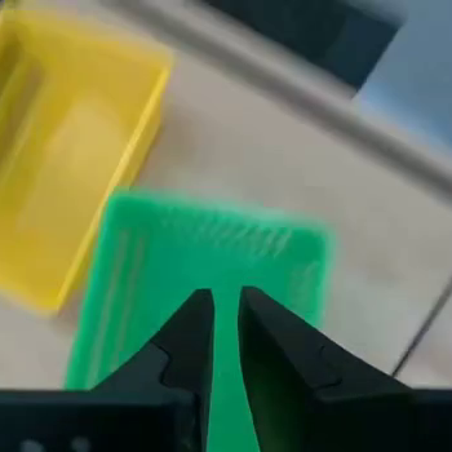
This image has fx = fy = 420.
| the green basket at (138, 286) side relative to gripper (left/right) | Left |
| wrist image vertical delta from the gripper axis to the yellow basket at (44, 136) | 1.6 centimetres up |
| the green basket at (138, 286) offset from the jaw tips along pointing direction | 11.0 centimetres |
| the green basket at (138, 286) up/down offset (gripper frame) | 5.2 centimetres down |
